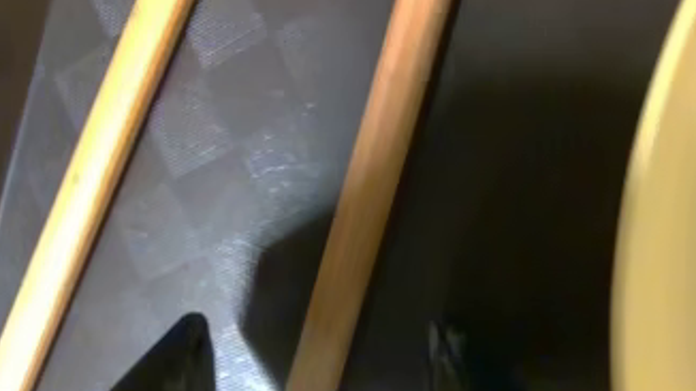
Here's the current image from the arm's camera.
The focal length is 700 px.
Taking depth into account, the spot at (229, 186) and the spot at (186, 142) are 0.4 inches apart.
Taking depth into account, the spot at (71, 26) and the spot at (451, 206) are 2.5 inches apart.
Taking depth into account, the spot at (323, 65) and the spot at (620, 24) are 1.5 inches apart.
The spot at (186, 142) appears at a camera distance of 4.0 inches.
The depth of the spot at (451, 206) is 3.7 inches.
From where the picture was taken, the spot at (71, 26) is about 4.1 inches away.
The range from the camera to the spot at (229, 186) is 4.0 inches.
